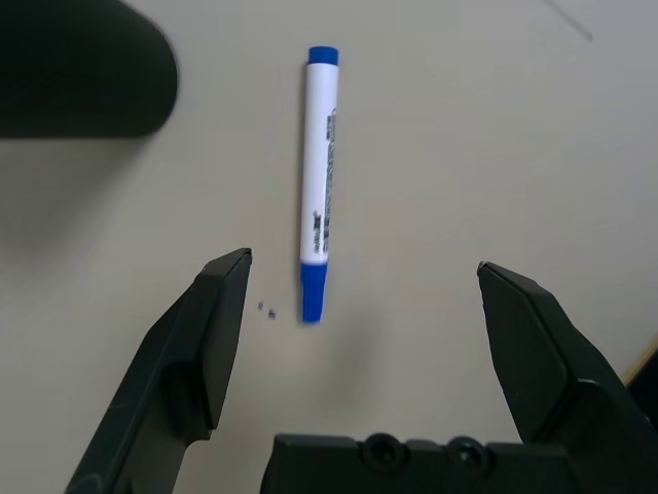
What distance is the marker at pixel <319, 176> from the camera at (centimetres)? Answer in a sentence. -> The estimated depth of the marker at pixel <319, 176> from the camera is 19.2 cm.
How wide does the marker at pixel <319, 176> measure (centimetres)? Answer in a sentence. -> From the image, the width of the marker at pixel <319, 176> is estimated at 1.4 cm.
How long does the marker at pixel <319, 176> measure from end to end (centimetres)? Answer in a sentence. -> The maximum extent of the marker at pixel <319, 176> is roughly 13.4 cm.
